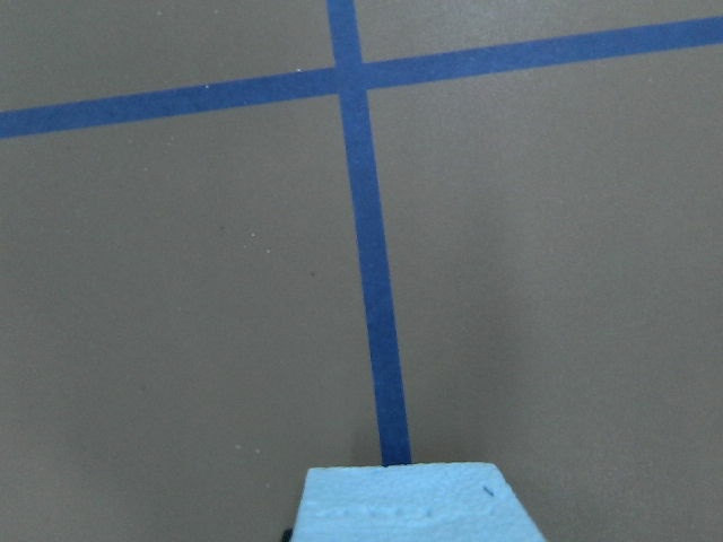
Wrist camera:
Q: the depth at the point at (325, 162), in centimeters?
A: 18.5 centimeters.
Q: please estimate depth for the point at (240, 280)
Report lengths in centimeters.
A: 18.3 centimeters.
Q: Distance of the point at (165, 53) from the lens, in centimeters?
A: 18.9 centimeters.
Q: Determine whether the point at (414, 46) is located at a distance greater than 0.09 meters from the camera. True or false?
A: True.
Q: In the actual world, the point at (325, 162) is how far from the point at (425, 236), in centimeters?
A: 4.4 centimeters.
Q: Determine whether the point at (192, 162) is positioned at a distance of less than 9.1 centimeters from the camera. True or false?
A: False.
